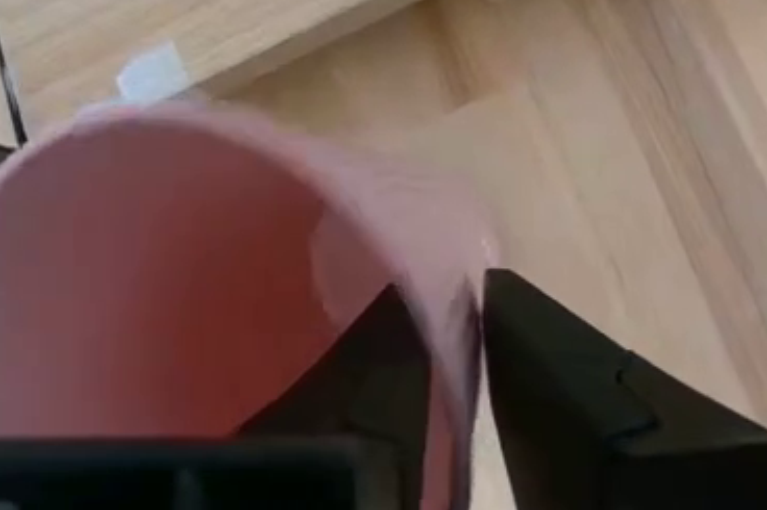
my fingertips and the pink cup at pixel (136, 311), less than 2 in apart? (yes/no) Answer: No
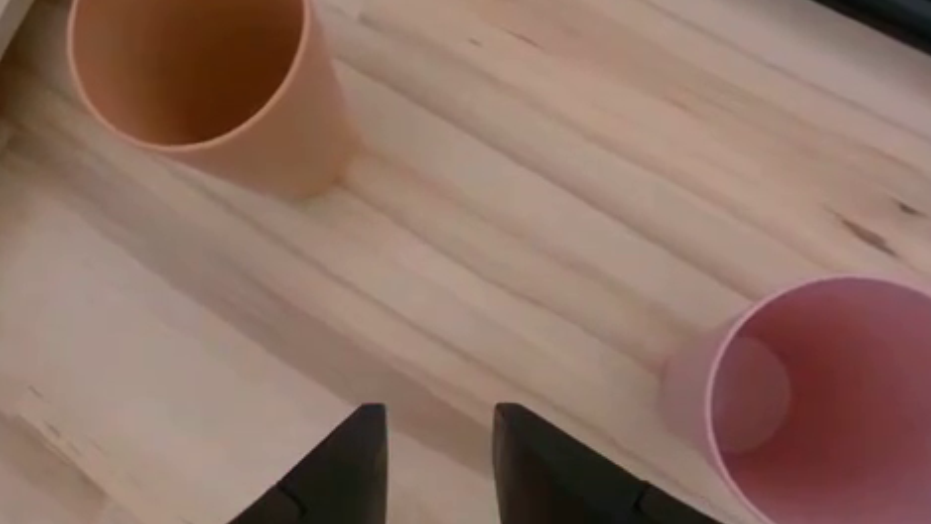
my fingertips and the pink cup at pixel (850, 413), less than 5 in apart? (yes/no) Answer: No
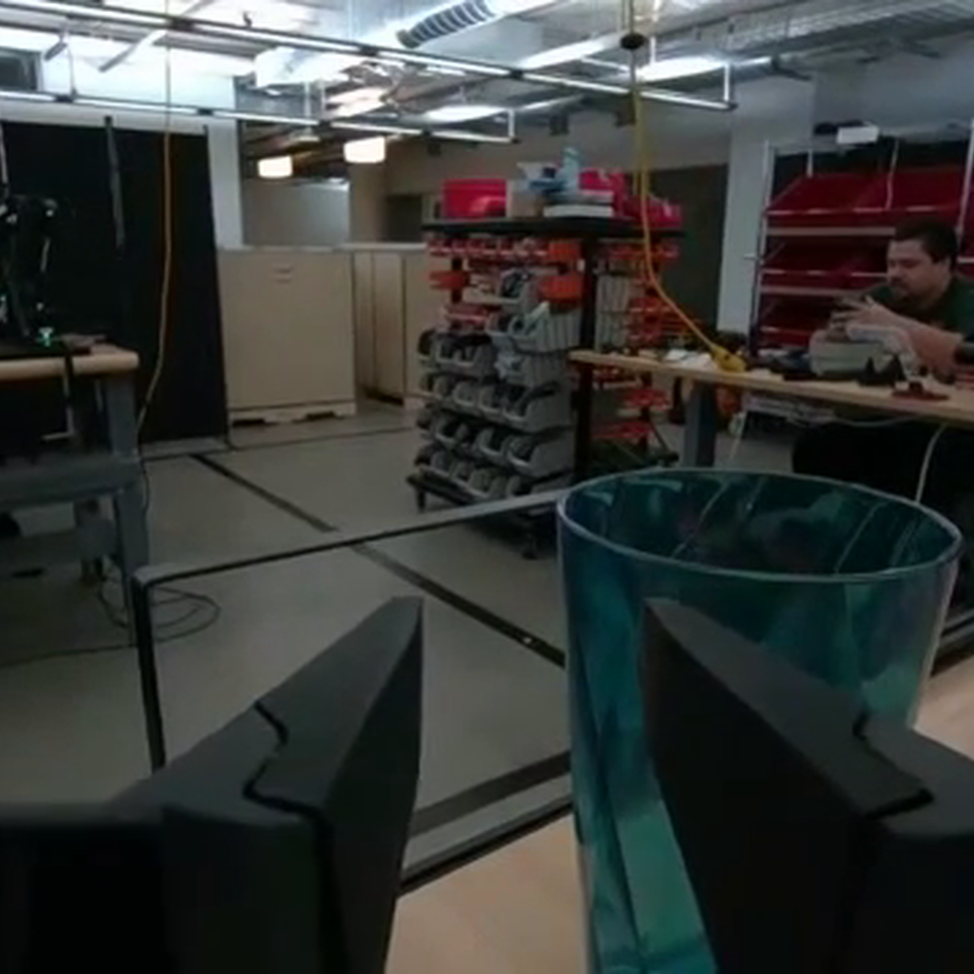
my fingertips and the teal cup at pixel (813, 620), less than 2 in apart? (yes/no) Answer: No
